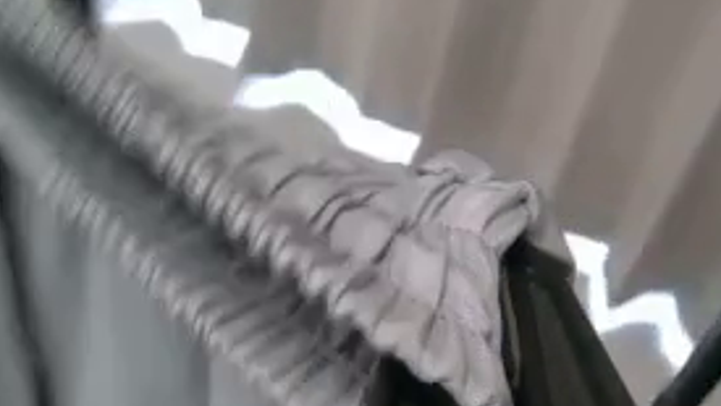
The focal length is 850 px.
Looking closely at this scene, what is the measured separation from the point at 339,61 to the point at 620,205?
1.990ft

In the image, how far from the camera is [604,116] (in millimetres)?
1372

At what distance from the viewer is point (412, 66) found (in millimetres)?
1572

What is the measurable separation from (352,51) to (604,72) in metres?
0.509

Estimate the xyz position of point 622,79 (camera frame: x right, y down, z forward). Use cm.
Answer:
(40.9, -19.0, 131.9)

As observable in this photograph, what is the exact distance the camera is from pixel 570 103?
1399 mm

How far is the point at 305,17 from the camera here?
167.6 cm

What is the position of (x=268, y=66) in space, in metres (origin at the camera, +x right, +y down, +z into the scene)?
(-0.178, -0.270, 1.746)

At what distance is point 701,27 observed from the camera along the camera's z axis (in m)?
1.208

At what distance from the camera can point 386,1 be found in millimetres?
1530

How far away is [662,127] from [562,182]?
0.210 m

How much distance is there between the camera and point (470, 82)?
1488 millimetres

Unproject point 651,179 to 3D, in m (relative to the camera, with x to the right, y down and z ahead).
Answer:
(0.472, -0.038, 1.356)

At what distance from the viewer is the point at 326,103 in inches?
68.60

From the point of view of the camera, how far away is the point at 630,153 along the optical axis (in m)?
1.381

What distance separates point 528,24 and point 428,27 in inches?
7.45
